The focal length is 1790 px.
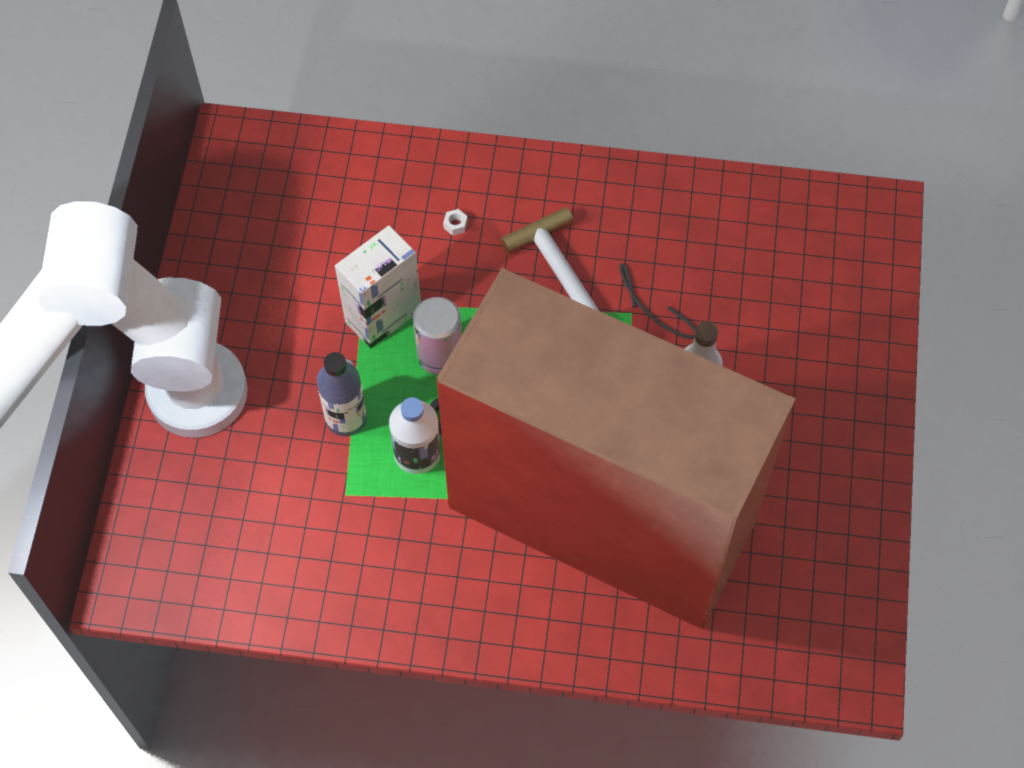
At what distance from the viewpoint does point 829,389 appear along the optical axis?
2.57 meters

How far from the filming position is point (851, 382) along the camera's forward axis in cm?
257.5

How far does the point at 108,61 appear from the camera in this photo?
11.721 ft

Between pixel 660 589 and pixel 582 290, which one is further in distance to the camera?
pixel 582 290

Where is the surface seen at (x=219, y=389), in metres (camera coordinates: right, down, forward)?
(-0.413, 0.008, 2.523)

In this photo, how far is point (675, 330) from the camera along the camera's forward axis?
2608mm

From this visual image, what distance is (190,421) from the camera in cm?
251.2

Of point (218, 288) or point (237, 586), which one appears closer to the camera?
point (237, 586)

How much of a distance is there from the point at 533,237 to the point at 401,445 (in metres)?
0.42

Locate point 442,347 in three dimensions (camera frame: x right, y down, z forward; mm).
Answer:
(-97, -51, 2501)

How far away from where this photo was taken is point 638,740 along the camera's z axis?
2.97 m

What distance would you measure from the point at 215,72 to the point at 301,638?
5.026 feet

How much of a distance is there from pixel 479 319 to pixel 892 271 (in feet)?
2.56

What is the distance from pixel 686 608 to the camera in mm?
2374

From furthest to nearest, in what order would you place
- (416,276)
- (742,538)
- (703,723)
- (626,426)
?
(703,723)
(416,276)
(742,538)
(626,426)

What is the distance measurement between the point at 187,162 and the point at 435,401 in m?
0.57

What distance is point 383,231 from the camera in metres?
2.49
